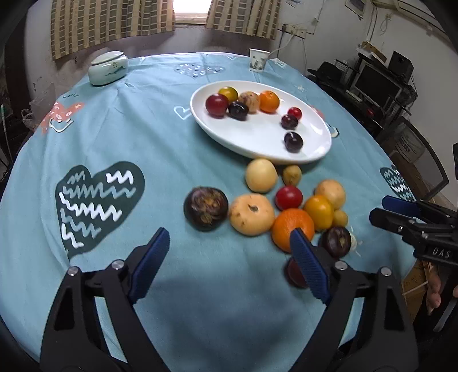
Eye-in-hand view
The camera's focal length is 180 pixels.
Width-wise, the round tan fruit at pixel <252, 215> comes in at 4.5 centimetres.
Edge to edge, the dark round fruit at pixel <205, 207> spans 4.2 centimetres.
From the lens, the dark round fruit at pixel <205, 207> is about 16.4 centimetres away.
